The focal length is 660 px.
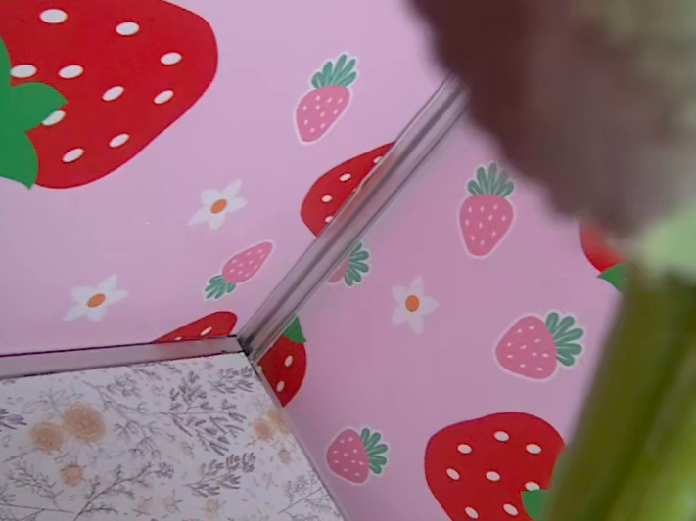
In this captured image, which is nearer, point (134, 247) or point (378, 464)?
point (134, 247)

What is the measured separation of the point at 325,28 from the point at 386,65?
0.101m

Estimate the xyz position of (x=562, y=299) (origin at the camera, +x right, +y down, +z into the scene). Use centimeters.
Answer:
(21.6, 3.9, 65.9)

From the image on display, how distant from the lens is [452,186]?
725 mm

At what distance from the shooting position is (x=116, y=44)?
0.446 metres

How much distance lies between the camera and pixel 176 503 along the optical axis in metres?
0.596

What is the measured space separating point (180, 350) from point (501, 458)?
373 millimetres

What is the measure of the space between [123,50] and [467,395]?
0.470m

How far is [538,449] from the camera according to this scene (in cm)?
66.8

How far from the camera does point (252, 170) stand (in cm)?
62.8

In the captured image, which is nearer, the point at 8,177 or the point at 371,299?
the point at 8,177

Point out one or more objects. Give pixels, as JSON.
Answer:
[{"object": "stems", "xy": [663, 497]}]

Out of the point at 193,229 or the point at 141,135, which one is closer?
the point at 141,135

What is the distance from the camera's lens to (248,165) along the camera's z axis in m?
0.619

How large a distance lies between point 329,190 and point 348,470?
31.9 centimetres

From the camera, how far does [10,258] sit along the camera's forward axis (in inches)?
20.37

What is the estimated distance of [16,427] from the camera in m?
0.546

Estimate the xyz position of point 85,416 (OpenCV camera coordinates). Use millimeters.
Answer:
(-239, 135, 599)
